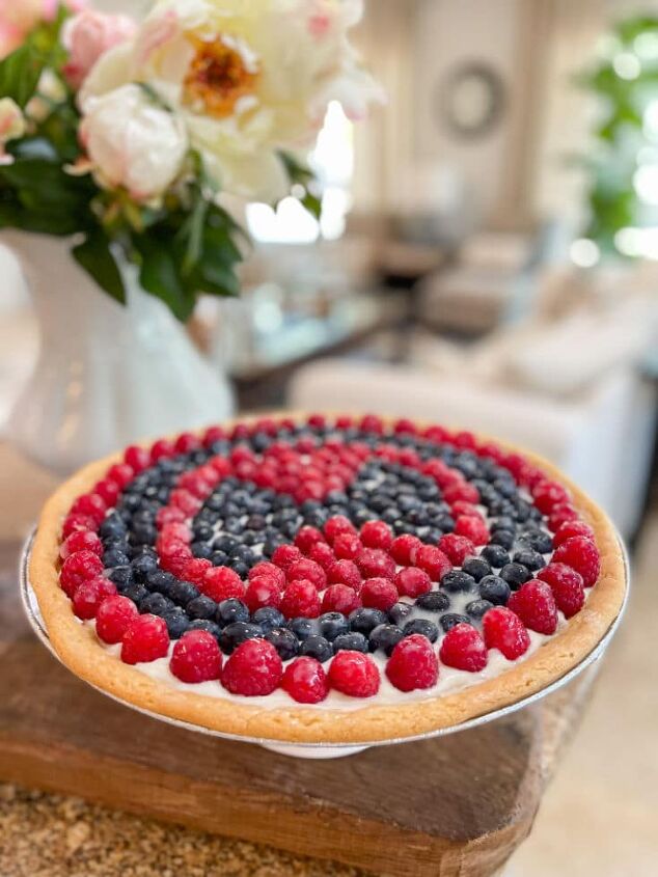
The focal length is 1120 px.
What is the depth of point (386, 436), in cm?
81.1
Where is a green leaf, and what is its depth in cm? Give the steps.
Position in the image: (163, 275)
Edges: (141, 235), (187, 319)
Span in the image = √((187 - 141)² + (319 - 235)²) = 96 px
Physical span ≈ 6.1 cm
Depth = focal length · physical span / span in the image = 1120 · 6.1 / 96 = 71.2 cm
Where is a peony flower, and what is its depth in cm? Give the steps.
Position in the image: (134, 143)
Edges: (102, 97), (165, 190)
Span in the image = √((165 - 102)² + (190 - 97)²) = 112 px
Physical span ≈ 6.3 cm
Depth = focal length · physical span / span in the image = 1120 · 6.3 / 112 = 63.0 cm
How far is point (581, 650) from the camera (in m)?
0.553
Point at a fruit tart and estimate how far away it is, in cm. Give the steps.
Position in the image: (324, 576)
Edges: (29, 572), (623, 580)
Span in the image = √((623 - 29)² + (580 - 572)²) = 594 px
Physical span ≈ 31.7 cm
Depth = focal length · physical span / span in the image = 1120 · 31.7 / 594 = 59.8 cm
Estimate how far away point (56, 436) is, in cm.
79.2
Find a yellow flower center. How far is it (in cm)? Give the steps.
Position in the image: (218, 78)
Edges: (215, 116), (221, 39)
Span in the image = √((221 - 215)² + (116 - 39)²) = 77 px
Physical span ≈ 4.4 cm
Depth = focal length · physical span / span in the image = 1120 · 4.4 / 77 = 64.0 cm
